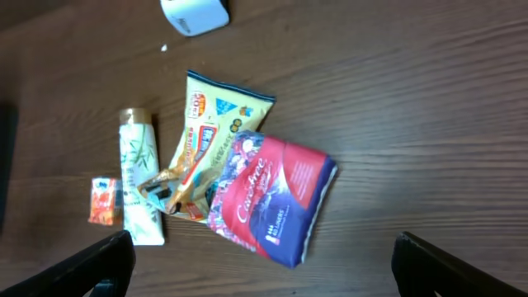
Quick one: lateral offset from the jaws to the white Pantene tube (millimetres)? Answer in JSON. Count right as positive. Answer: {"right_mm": -188}
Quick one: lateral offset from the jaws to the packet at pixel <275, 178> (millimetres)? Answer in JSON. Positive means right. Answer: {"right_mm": 15}
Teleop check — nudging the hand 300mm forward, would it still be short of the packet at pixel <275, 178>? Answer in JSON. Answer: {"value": false}
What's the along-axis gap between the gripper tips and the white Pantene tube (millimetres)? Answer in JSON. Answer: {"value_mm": 286}
